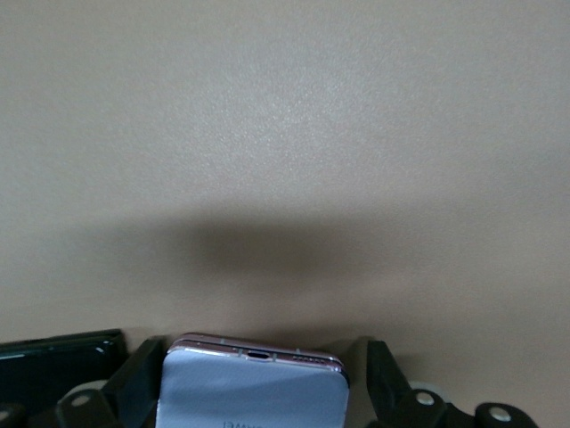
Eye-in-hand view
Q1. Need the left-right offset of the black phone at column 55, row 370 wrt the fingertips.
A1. 8.3 centimetres to the left

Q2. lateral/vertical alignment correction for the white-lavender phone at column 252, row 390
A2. 0.3 centimetres to the left / 0.2 centimetres down

